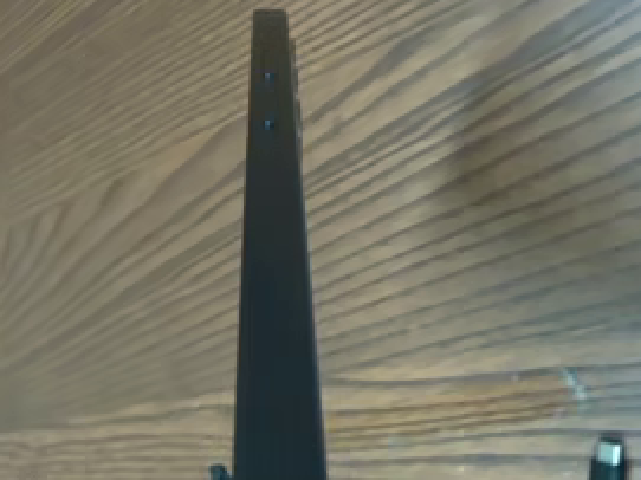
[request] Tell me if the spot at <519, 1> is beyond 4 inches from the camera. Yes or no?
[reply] yes
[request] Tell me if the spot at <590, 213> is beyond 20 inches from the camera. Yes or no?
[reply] no
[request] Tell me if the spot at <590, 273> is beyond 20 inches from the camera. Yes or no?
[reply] no
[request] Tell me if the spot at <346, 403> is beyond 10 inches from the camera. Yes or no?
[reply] yes
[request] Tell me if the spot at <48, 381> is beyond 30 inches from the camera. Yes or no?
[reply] no
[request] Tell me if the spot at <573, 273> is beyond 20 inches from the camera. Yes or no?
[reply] no
